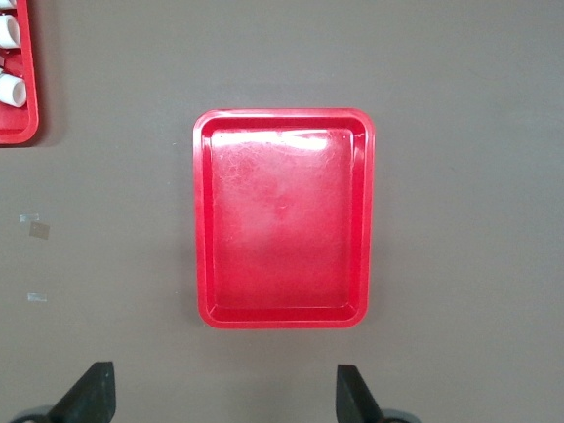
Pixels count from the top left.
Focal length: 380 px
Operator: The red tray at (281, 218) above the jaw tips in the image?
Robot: Yes.
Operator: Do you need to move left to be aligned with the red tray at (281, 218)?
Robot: No.
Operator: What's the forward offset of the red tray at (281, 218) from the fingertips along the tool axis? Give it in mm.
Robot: About 436 mm.
